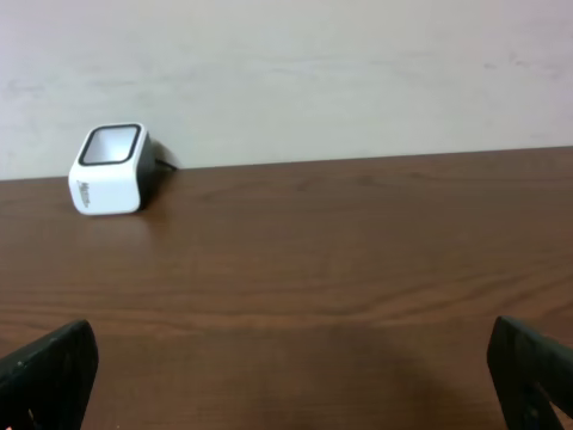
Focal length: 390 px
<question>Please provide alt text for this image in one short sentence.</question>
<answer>A small white device sits on a brown wooden surface against a pale wall, with dark gripper fingers at the lower corners.</answer>
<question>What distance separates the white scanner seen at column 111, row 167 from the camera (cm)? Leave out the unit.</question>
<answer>47.4</answer>
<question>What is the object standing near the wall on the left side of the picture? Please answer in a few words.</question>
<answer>A white, box-shaped device, possibly a scanner</answer>
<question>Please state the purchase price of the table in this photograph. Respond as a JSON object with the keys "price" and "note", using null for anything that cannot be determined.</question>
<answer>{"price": null, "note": "The purchase price of the table cannot be determined from the photograph."}</answer>
